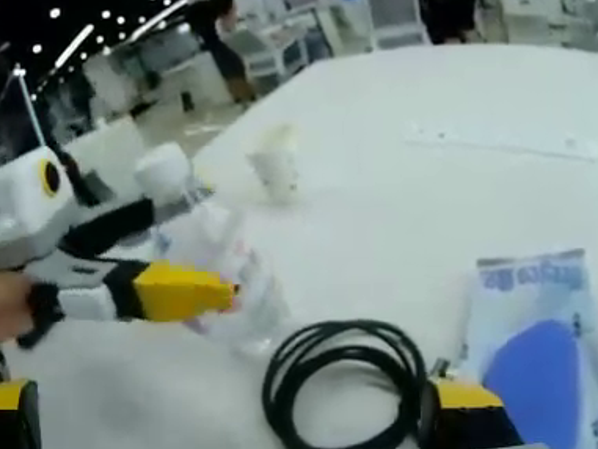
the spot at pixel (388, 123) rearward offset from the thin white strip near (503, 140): 13.6 centimetres
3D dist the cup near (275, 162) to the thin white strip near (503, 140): 30.8 centimetres
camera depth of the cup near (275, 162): 38.1 centimetres
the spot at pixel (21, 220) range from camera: 14.8 centimetres
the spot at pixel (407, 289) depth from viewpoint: 26.2 centimetres
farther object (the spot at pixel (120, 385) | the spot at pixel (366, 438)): The spot at pixel (120, 385)
